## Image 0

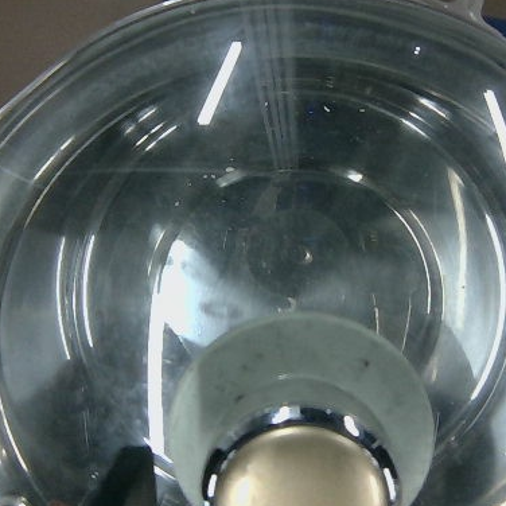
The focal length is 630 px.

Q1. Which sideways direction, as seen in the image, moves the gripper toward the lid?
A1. right

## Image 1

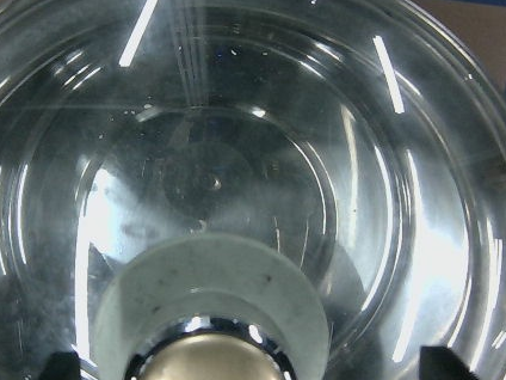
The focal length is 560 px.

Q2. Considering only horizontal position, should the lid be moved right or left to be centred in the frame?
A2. left

